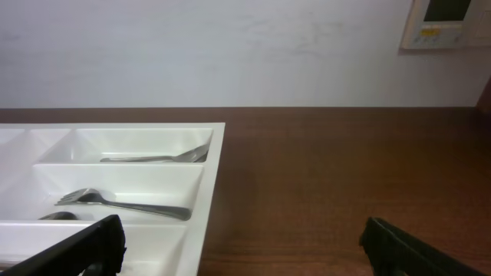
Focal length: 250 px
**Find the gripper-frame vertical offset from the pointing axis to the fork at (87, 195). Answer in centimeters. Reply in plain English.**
In the gripper's own frame, the vertical correction needed to align with the fork at (87, 195) is 16.3 cm down.

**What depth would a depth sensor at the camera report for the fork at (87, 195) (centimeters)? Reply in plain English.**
The fork at (87, 195) has a depth from the camera of 37.1 cm.

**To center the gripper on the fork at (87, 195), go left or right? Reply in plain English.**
The side of the gripper that the fork at (87, 195) is on is the left.

